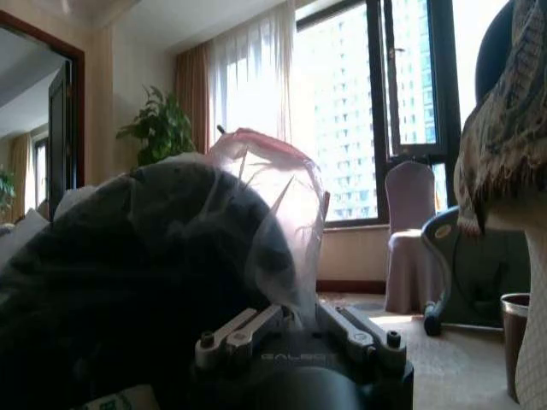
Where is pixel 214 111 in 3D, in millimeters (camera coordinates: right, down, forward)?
(-746, -922, 3434)

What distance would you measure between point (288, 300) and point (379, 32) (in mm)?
3106

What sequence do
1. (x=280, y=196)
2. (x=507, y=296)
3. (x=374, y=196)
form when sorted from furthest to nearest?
(x=374, y=196), (x=507, y=296), (x=280, y=196)

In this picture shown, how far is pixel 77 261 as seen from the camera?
0.576 ft

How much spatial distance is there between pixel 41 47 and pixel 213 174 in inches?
146.35

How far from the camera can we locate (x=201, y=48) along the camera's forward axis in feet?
11.352

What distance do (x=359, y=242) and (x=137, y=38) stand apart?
2.946m

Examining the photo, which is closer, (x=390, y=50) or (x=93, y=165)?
(x=390, y=50)

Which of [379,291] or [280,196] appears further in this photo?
[379,291]

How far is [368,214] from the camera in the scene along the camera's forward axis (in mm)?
2762

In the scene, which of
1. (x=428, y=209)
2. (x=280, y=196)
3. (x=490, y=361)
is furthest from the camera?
(x=428, y=209)

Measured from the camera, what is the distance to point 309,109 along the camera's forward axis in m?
3.075

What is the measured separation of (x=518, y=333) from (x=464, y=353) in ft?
1.282

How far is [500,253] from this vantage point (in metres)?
1.472

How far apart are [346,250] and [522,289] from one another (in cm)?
139.5

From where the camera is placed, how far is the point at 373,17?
2.803 m

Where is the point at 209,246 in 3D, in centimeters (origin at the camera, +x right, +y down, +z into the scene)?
(-4.5, 1.8, 18.9)

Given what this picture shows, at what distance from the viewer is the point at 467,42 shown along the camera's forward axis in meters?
2.423

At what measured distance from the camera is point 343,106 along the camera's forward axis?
2906mm

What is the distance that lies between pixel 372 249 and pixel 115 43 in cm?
304.7

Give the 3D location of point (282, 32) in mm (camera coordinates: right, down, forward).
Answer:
(79, -1465, 3024)

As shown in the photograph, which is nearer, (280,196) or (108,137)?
(280,196)

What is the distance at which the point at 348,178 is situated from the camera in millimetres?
2863
